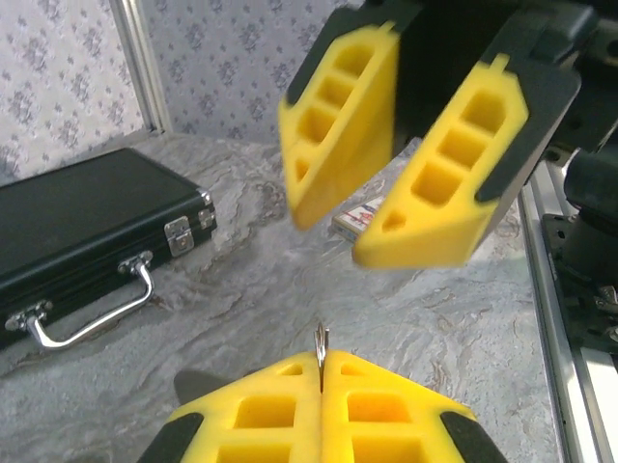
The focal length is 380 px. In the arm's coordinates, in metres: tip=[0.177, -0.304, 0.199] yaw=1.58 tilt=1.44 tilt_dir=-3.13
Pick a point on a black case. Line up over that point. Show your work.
Black case: at (78, 219)
Spot straight below the gripper: below the image
Offset right in the image ≈ -0.241 m
Offset up in the image ≈ 0.260 m
Image right, in the arm's axes = (cos(yaw), sin(yaw)) = (cos(1.58), sin(1.58)) = (-0.009, 1.000)
Image up, in the arm's axes = (-sin(yaw), cos(yaw)) = (-1.000, -0.009)
Move = offset right × image right + offset up × image up = -0.241 × (-0.009, 1.000) + 0.260 × (-1.000, -0.009) = (-0.258, -0.243) m
Goal = tip + move = (0.177, -0.304) + (-0.258, -0.243) = (-0.081, -0.547) m
Length of the move = √((-0.258)² + (-0.243)²) = 0.354 m
Lined up before moving (within 0.02 m)? 0.354 ≥ 0.02, so no
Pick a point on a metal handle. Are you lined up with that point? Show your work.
Metal handle: at (29, 318)
Spot straight below the gripper: below the image
Offset right in the image ≈ -0.246 m
Offset up in the image ≈ 0.162 m
Image right, in the arm's axes = (cos(yaw), sin(yaw)) = (cos(1.58), sin(1.58)) = (-0.009, 1.000)
Image up, in the arm's axes = (-sin(yaw), cos(yaw)) = (-1.000, -0.009)
Move = offset right × image right + offset up × image up = -0.246 × (-0.009, 1.000) + 0.162 × (-1.000, -0.009) = (-0.160, -0.247) m
Goal = tip + move = (0.177, -0.304) + (-0.160, -0.247) = (0.017, -0.551) m
Length of the move = √((-0.160)² + (-0.247)²) = 0.294 m
Lined up (within 0.02 m)? 0.294 ≥ 0.02, so no
